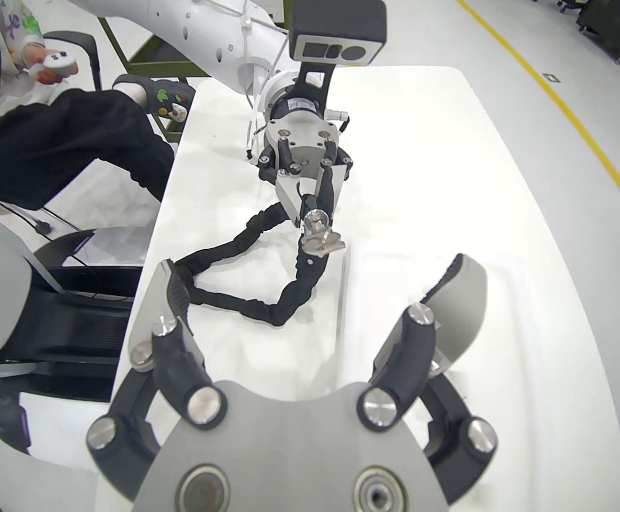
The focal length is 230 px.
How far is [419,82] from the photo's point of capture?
46.5 centimetres

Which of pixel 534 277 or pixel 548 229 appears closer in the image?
pixel 534 277

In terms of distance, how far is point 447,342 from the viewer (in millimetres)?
75

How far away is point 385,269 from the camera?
275 mm

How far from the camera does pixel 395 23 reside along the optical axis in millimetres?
1768

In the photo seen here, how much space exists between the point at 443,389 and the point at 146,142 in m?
0.685

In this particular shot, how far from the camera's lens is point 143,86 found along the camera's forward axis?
1.925ft

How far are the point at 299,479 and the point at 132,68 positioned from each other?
1141 mm

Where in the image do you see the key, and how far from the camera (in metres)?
(318, 239), 0.180 metres

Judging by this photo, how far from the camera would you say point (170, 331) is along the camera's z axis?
0.074 meters

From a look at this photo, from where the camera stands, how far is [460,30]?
1.714 meters

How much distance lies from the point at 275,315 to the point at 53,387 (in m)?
0.609

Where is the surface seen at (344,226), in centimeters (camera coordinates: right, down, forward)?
(6.3, -3.1, 34.0)

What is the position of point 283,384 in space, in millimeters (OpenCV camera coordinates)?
(-20, 157, 263)

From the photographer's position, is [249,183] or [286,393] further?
[249,183]

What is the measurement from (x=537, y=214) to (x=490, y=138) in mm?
163

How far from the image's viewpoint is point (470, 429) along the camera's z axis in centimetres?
6.1

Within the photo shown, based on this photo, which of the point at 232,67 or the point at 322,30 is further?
the point at 232,67
